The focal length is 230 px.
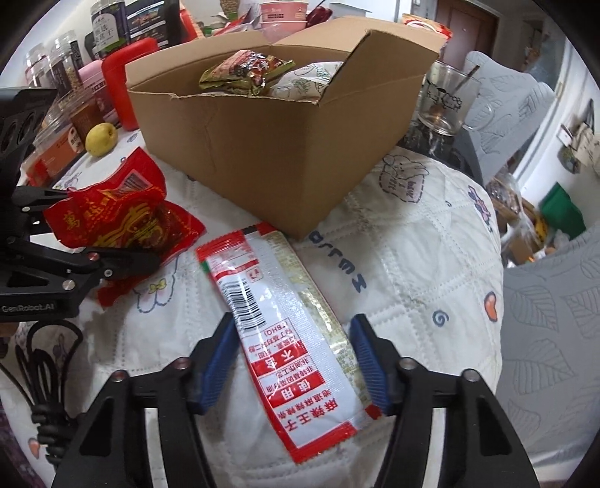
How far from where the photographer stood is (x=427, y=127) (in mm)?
265

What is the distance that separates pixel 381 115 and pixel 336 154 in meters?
0.058

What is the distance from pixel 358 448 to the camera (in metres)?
0.079

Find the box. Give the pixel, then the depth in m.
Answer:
(277, 149), 0.096 m

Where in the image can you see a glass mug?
(446,101)

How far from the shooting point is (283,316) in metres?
0.113

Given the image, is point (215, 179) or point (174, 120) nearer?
point (174, 120)

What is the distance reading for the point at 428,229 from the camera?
0.150 m

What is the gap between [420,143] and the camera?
0.232m

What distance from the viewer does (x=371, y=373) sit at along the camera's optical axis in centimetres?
8.1

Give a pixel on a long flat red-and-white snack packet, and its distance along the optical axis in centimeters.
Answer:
[284,338], 10.6 centimeters

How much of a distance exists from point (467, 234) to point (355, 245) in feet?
0.332

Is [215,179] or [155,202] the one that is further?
[215,179]

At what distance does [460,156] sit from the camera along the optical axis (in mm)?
227

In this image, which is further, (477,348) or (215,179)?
(215,179)

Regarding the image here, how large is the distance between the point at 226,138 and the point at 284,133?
0.120 ft

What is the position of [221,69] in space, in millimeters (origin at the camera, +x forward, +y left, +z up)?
(187, 83, 210)

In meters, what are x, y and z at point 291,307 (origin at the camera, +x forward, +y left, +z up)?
(0.116, 0.002, -0.026)

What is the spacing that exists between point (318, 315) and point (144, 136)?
0.246 meters

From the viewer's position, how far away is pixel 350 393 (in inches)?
3.59
